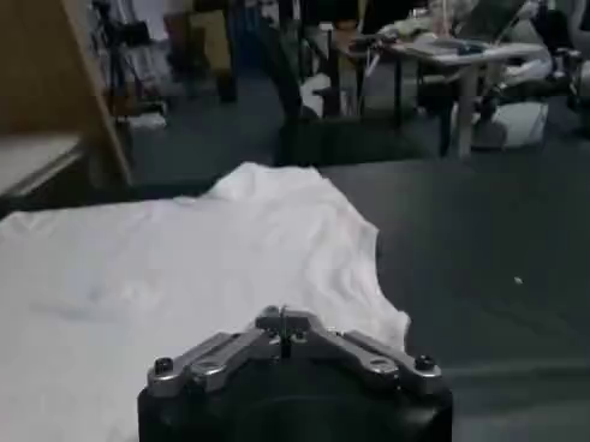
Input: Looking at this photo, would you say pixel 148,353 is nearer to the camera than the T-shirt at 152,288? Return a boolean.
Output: True
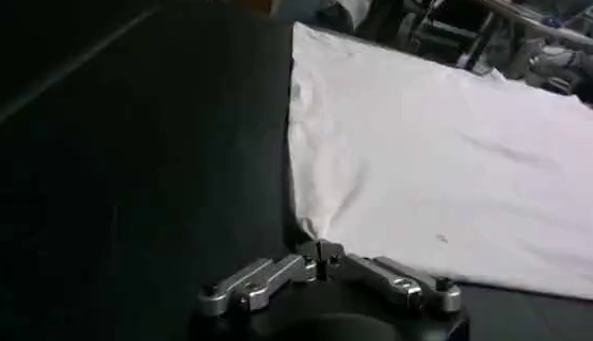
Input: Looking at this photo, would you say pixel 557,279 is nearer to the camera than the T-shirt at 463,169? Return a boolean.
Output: True
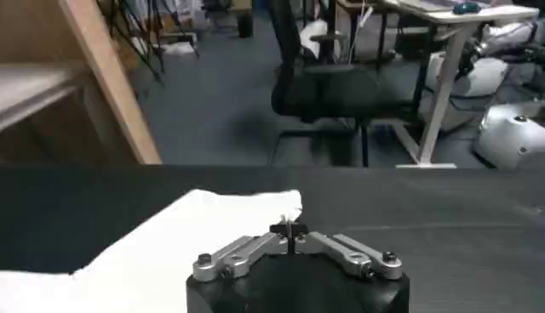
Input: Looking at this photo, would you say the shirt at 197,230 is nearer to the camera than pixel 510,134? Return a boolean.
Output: True
